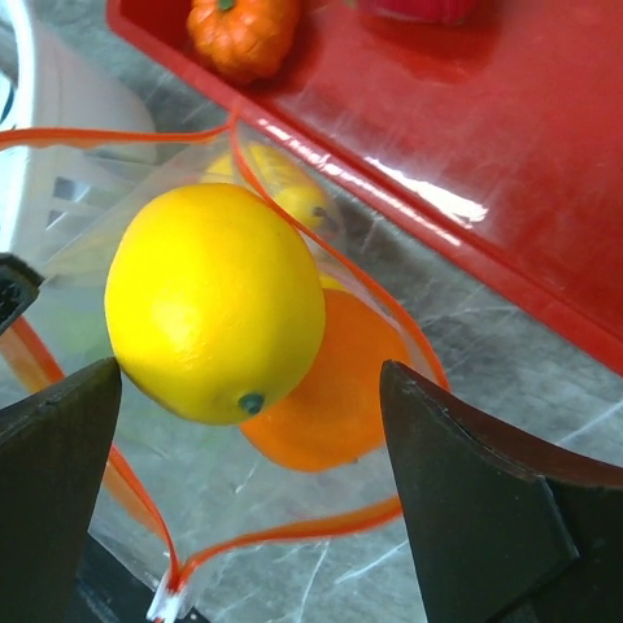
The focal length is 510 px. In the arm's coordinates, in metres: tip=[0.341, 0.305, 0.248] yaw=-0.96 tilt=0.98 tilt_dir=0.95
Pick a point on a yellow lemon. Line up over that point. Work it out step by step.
Yellow lemon: pixel (214, 301)
Going straight down, the gripper lands at: (247, 372)
Error right in the image ~ 0.001 m
Error up in the image ~ 0.020 m
Image right, in the arm's axes = (cos(yaw), sin(yaw)) = (cos(-0.96), sin(-0.96)) = (0.574, -0.819)
Image up, in the arm's axes = (-sin(yaw), cos(yaw)) = (0.819, 0.574)
Move = error right * image right + error up * image up = 0.001 * (0.574, -0.819) + 0.020 * (0.819, 0.574) = (0.017, 0.011) m
Goal = tip + move = (0.341, 0.305) + (0.017, 0.011) = (0.358, 0.316) m
Length of the move = sqrt(0.017**2 + 0.011**2) = 0.02025 m
Lined up to begin with (within 0.02 m)? 0.02025 >= 0.02, so no
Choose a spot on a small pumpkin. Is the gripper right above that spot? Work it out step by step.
Small pumpkin: pixel (242, 33)
Going straight down, the gripper lands at: (247, 372)
Error right in the image ~ -0.098 m
Error up in the image ~ 0.214 m
Image right, in the arm's axes = (cos(yaw), sin(yaw)) = (cos(-0.96), sin(-0.96)) = (0.574, -0.819)
Image up, in the arm's axes = (-sin(yaw), cos(yaw)) = (0.819, 0.574)
Move = error right * image right + error up * image up = -0.098 * (0.574, -0.819) + 0.214 * (0.819, 0.574) = (0.119, 0.203) m
Goal = tip + move = (0.341, 0.305) + (0.119, 0.203) = (0.460, 0.508) m
Length of the move = sqrt(0.119**2 + 0.203**2) = 0.235 m
Lined up (within 0.02 m)? 0.235 >= 0.02, so no
